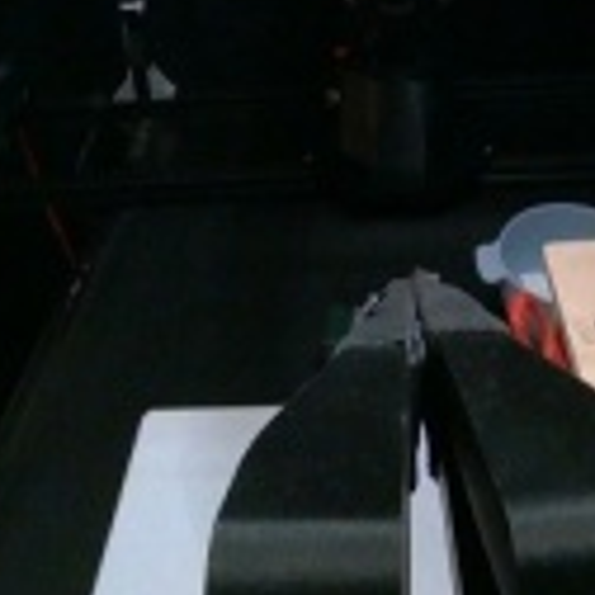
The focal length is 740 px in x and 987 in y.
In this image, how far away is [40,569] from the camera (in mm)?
495

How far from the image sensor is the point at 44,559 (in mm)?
500

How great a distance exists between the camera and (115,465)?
550mm

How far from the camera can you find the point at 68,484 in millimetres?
544

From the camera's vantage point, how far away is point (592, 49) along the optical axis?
887 millimetres

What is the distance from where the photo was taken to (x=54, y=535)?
1.685 feet
